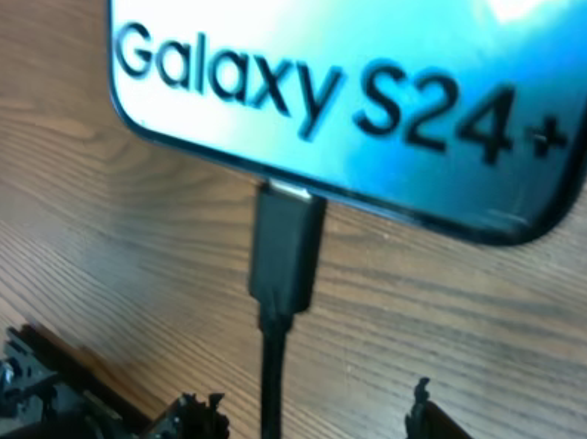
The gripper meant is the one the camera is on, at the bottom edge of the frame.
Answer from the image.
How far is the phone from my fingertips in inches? Roughly 2.8 in
